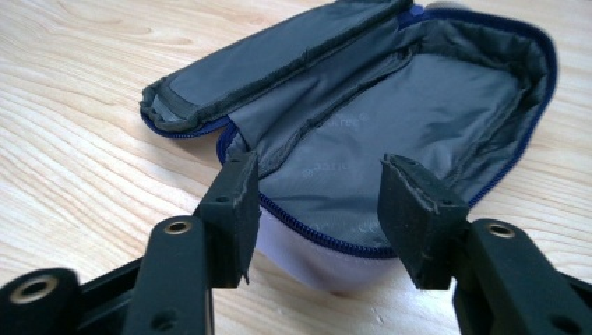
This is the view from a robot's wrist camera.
### Would you say the dark grey fabric zip-up pouch at pixel (390,119) or the point at (161,200) is farther from the camera?
the dark grey fabric zip-up pouch at pixel (390,119)

### Depth reading at the point at (510,182)? Answer in millimeters.
186 mm

### Kindly provide the distance between the point at (338,41) and the point at (161,200). Answer in millimeters.
158 mm

### Which has the larger depth value, the point at (455,221) or the point at (568,236)?
the point at (568,236)

### Which object, the point at (338,41) or the point at (461,310), has more distance to the camera?
the point at (338,41)

